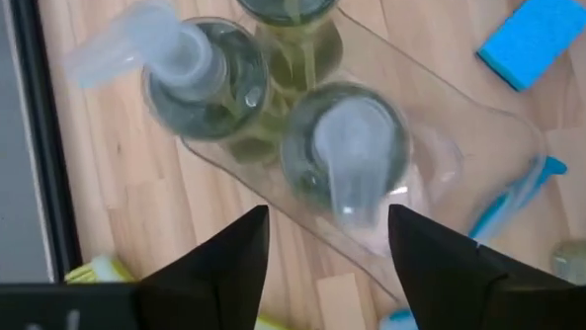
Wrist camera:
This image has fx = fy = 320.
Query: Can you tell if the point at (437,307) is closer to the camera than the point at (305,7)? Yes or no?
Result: Yes
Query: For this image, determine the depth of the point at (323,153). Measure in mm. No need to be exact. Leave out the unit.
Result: 133
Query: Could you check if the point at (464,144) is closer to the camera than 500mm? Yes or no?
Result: Yes
